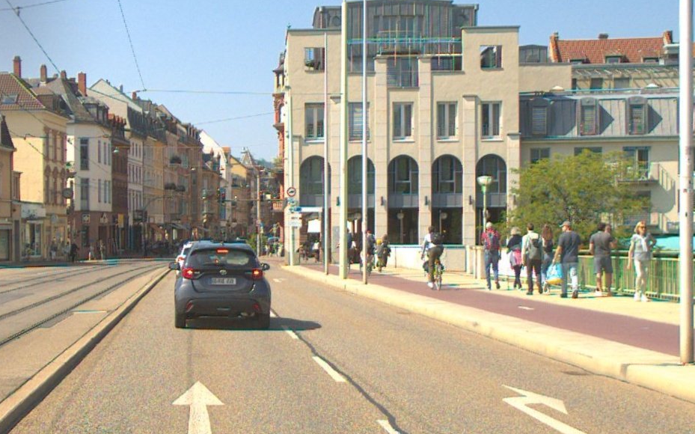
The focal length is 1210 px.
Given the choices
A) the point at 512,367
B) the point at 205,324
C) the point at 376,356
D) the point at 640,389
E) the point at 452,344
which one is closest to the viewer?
the point at 640,389

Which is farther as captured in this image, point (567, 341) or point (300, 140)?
point (300, 140)

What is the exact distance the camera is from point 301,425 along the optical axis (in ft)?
33.4

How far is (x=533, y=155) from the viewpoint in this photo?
81.8 m

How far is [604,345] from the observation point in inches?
641

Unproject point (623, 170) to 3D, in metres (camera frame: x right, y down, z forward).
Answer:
(16.24, -2.62, 73.82)

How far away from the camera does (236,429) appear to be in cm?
984

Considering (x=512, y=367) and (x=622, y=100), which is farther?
(x=622, y=100)

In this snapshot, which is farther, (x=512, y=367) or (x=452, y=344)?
(x=452, y=344)

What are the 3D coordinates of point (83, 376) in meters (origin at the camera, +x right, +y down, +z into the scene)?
(-2.99, 1.73, 13.48)

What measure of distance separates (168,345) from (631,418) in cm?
858

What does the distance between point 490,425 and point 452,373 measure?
4163 mm

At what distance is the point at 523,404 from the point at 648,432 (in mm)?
1828

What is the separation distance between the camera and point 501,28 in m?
80.1

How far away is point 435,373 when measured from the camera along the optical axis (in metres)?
14.7

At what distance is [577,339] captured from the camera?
1744 centimetres

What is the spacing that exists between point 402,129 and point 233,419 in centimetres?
7004

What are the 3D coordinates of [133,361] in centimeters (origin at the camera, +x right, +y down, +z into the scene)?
(-278, 179, 1550)

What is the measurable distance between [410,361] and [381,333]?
480cm

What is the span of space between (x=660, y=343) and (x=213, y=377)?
20.8 feet

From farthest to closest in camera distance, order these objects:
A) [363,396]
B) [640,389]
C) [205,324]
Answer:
[205,324]
[640,389]
[363,396]

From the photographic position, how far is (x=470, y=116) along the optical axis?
79.9 meters

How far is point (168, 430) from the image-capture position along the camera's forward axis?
9648 mm
